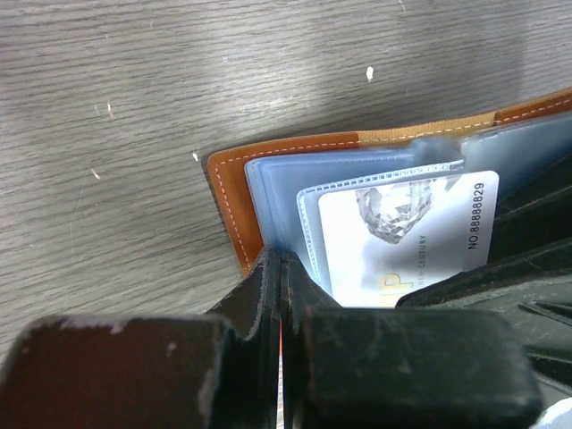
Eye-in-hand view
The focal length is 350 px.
- What is the distance that the fingertips are from the card holder @ (232, 192)? Give it in inches.
- about 1.4in
- Lateral offset, tool tip to the white card @ (402, 232)? Give it in inches.
- right 1.7in
